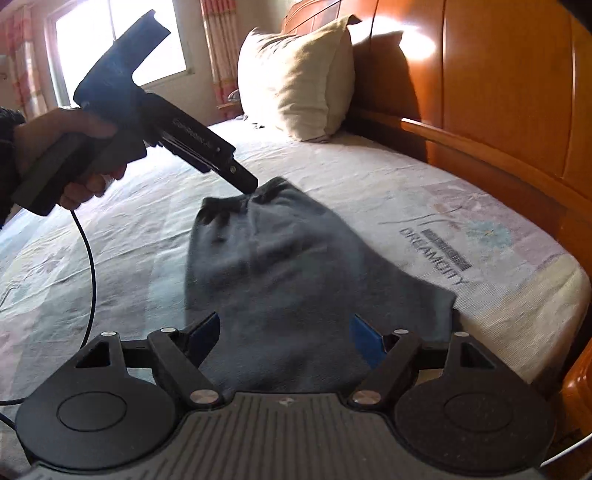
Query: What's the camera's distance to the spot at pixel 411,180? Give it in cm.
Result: Roughly 38.5 cm from the viewpoint.
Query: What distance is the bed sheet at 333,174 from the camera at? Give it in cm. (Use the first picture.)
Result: The bed sheet at 333,174 sits about 45.4 cm away.
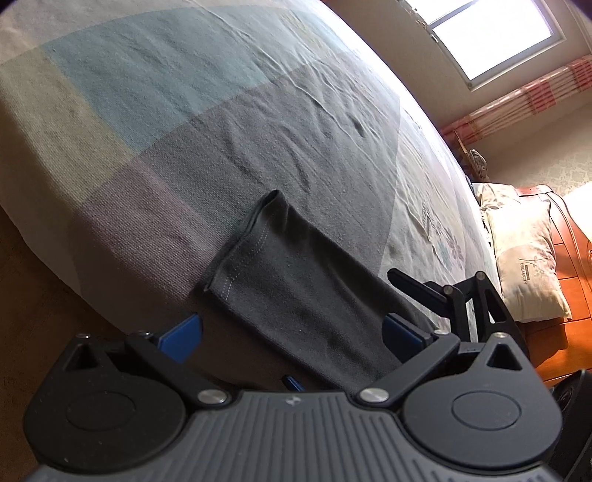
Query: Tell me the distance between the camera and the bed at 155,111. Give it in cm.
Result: 17.8 cm.
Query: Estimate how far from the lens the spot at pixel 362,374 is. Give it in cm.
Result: It's about 21.8 cm away.
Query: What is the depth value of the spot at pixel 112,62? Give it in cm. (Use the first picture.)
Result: 12.5 cm or so.
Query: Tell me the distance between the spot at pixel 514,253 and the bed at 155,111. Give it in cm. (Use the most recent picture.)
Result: Just about 142.5 cm.
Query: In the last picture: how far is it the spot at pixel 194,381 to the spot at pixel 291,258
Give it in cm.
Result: Estimated: 15.0 cm.
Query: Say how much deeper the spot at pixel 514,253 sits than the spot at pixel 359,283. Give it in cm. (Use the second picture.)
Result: My estimate is 74.8 cm.
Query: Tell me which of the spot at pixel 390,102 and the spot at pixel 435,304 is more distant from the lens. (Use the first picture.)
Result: the spot at pixel 390,102
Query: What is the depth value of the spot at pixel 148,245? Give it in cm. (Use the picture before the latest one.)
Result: That's 38.4 cm.
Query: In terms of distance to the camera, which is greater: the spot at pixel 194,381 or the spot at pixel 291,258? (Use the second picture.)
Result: I think the spot at pixel 291,258.
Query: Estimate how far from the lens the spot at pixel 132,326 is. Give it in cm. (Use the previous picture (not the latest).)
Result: Approximately 25.0 cm.
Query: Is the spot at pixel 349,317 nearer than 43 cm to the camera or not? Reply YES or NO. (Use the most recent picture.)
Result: YES
